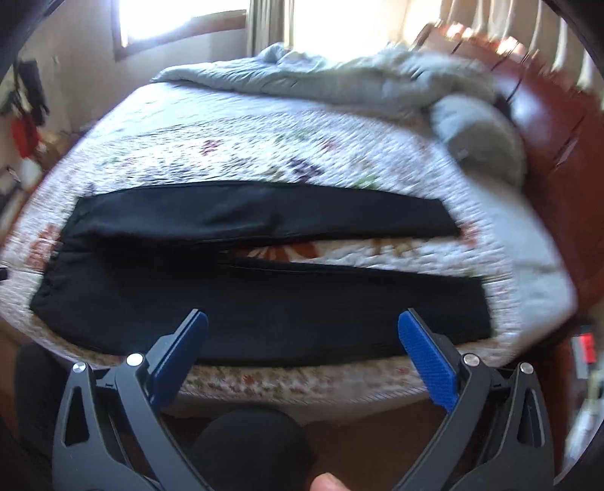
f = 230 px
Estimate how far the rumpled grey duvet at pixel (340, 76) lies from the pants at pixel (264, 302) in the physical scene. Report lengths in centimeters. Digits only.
81.1
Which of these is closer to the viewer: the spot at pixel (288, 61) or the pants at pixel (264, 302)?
pants at pixel (264, 302)
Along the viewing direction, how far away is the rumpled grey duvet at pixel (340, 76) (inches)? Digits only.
26.2
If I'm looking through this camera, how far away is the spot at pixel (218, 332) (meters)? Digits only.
0.259
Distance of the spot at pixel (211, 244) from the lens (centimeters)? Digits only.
33.1
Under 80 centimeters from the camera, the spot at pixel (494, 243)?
Yes.
